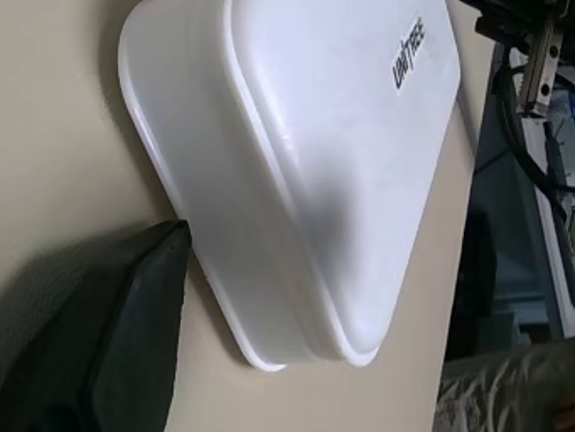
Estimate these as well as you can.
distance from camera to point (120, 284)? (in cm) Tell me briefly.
Point (120, 284) has a depth from the camera of 10.0 centimetres.

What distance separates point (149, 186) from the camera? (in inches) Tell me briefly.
Point (149, 186) appears at a camera distance of 5.8 inches.

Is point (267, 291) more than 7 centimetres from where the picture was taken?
Yes.

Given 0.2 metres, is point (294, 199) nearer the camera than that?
Yes.

